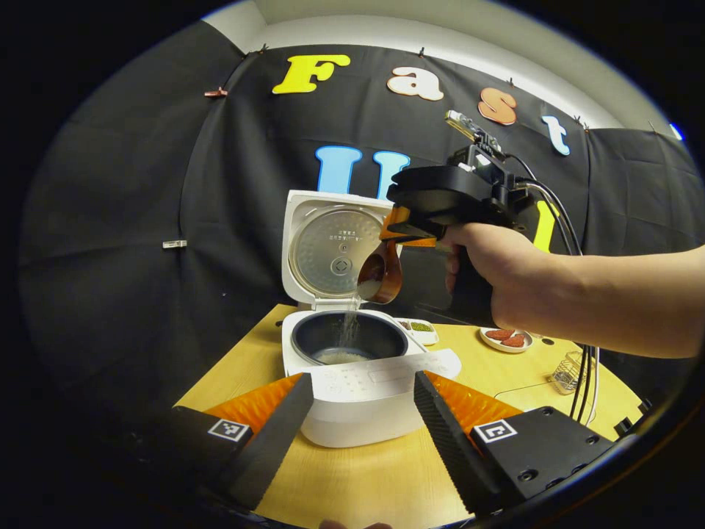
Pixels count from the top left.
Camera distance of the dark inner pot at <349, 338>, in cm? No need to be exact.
It's about 49 centimeters away.
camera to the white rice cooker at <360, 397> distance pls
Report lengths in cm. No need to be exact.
Estimated at 21 centimeters.
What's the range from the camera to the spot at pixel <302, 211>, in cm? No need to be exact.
39 centimeters or so.
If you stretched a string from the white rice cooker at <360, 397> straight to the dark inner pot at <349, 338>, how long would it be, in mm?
Roughly 282 millimeters in a straight line.
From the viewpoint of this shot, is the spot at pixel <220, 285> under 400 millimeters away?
No
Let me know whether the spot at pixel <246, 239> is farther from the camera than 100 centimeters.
No
